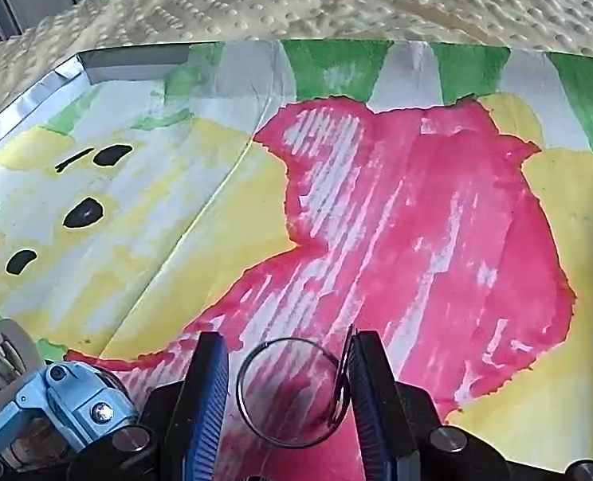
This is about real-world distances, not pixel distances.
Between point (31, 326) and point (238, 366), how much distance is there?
9.1 cm

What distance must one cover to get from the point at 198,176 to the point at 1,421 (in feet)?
0.504

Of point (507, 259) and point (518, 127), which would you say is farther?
point (518, 127)

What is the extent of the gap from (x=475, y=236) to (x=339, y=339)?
65 mm

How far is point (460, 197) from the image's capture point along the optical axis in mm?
186

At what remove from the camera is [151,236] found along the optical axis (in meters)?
0.204

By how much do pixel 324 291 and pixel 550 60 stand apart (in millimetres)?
141

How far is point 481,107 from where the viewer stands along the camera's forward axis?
20.2 cm

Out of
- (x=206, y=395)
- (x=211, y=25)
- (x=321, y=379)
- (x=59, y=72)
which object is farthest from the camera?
(x=211, y=25)

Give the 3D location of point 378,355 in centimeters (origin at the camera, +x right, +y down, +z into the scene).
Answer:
(1.8, 2.6, 10.6)

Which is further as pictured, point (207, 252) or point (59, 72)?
point (59, 72)

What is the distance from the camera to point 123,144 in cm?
25.6

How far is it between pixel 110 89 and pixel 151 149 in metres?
0.085

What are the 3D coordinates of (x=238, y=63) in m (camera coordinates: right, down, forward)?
(-0.031, -0.096, 0.253)

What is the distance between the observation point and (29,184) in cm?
25.0

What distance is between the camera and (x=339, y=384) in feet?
0.468

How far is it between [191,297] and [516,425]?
11.9cm

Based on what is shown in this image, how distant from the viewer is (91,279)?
0.623ft

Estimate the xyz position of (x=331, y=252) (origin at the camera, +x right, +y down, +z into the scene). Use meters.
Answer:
(0.013, 0.004, 0.182)

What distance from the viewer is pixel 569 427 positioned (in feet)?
0.385

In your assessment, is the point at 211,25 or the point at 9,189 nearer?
the point at 9,189

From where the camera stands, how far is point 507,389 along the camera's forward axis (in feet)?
0.430

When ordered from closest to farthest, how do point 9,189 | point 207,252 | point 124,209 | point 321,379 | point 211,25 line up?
point 321,379 < point 207,252 < point 124,209 < point 9,189 < point 211,25
